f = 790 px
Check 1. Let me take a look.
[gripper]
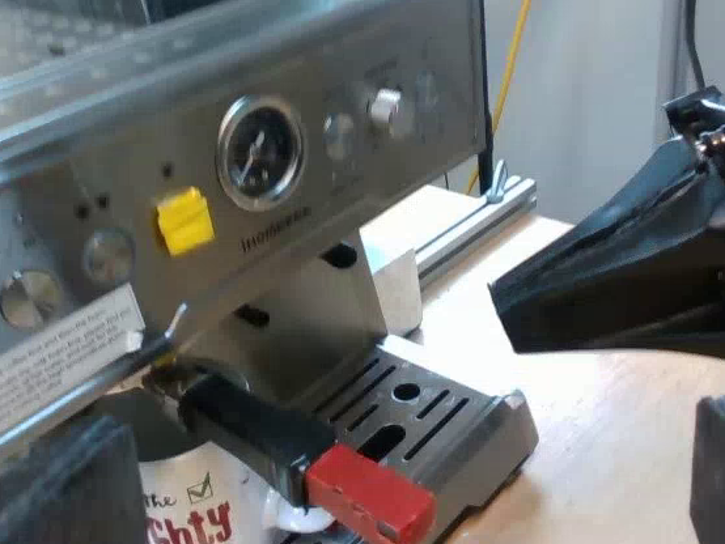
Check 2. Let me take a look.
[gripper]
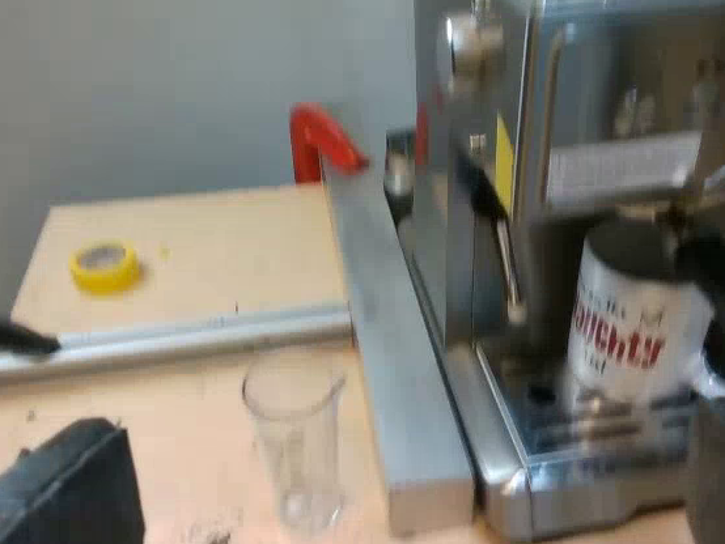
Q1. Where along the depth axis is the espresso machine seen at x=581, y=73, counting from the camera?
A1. approximately 318 millimeters

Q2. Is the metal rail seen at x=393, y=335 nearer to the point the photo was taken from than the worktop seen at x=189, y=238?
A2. yes

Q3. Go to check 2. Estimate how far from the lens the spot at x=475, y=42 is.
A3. approximately 371 millimeters

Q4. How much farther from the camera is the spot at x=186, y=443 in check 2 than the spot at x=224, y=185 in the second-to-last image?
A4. 254 millimeters

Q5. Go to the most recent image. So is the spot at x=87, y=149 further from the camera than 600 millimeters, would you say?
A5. yes

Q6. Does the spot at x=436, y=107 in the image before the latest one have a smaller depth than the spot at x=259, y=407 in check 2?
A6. yes

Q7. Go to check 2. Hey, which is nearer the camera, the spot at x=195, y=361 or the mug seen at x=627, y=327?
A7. the mug seen at x=627, y=327

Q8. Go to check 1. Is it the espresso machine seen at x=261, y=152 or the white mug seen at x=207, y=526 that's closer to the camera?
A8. the espresso machine

